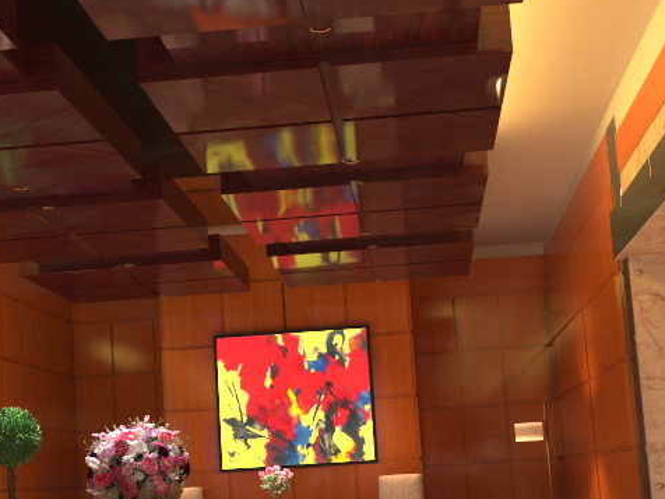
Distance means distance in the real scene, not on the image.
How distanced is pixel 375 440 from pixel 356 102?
8.21 meters

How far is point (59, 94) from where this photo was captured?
7340 mm

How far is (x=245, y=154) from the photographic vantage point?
8905 mm

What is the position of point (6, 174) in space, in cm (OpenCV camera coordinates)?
(-238, -55, 902)

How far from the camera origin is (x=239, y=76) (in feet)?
23.7

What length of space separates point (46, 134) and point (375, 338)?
8145 mm

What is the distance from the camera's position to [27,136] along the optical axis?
813 cm

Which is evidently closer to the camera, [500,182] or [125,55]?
[125,55]

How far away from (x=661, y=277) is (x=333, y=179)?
3.10 m

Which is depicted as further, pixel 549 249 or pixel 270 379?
pixel 549 249

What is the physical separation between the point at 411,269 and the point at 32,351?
5393 millimetres

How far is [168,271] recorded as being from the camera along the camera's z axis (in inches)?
527

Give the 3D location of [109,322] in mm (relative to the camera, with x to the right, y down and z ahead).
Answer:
(-3296, 1077, 18251)

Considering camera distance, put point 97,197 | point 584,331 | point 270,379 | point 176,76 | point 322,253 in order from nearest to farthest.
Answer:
1. point 176,76
2. point 97,197
3. point 322,253
4. point 584,331
5. point 270,379

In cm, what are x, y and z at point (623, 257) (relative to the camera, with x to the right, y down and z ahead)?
(259, 8, 1104)

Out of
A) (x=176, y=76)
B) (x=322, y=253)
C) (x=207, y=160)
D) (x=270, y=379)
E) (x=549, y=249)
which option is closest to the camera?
(x=176, y=76)

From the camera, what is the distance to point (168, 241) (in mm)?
11772

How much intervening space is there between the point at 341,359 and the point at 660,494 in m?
5.79

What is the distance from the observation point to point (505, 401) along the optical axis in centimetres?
1760

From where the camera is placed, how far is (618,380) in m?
11.6

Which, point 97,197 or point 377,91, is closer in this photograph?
point 377,91

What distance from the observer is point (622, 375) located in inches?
448

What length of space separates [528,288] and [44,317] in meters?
6.86
